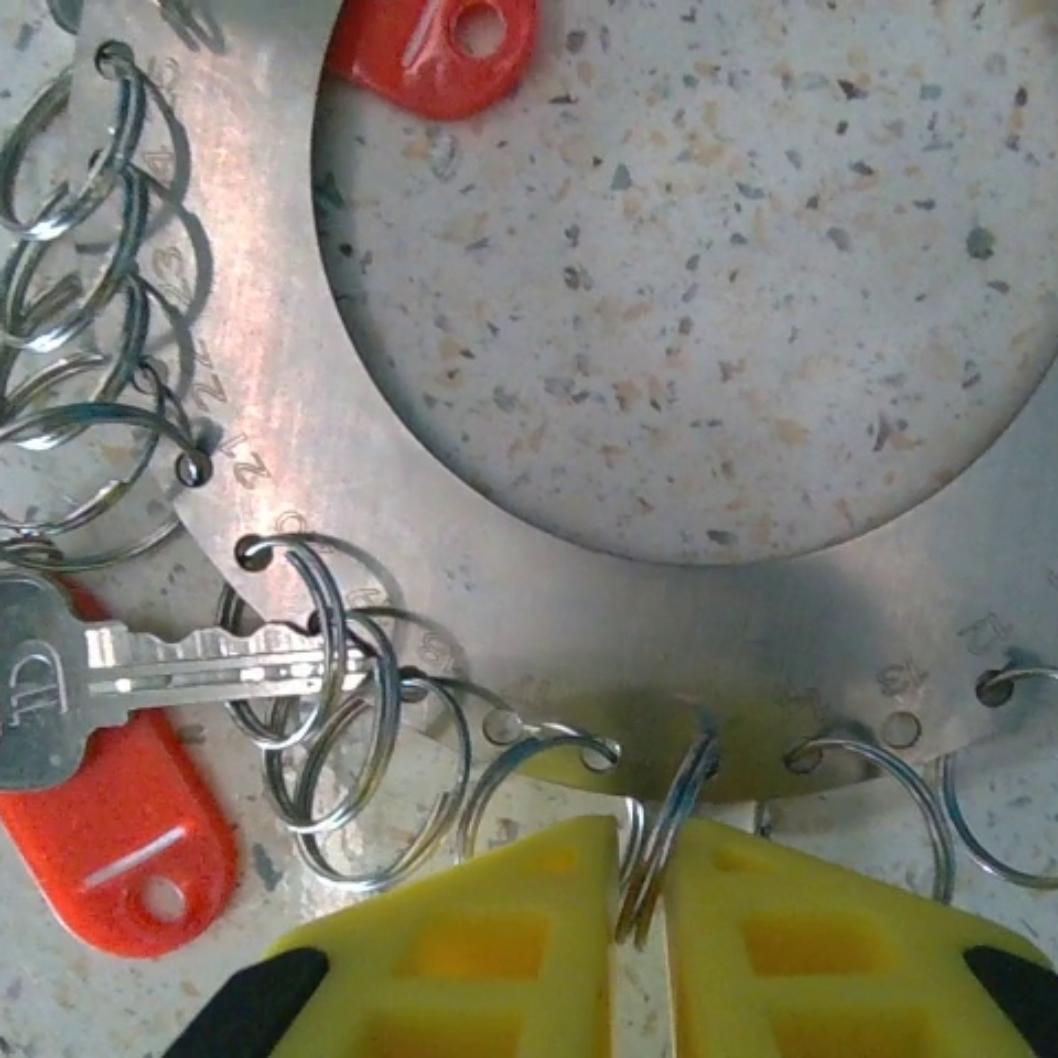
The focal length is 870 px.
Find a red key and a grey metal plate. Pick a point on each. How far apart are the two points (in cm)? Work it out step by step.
Red key: pixel (400, 49), depth ≈ 9.5 cm
Grey metal plate: pixel (871, 627), depth ≈ 9.9 cm
Offset across the image ≈ 8.4 cm
Depth offset = 9.9 - 9.5 = 0.4 cm
Straight-line distance = √(offset across the image² + depth offset²) = √(8.4² + 0.4²) = 8.4 cm
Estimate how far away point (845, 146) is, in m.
0.098
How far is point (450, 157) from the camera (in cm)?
9.8
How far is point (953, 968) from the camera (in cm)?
6.0
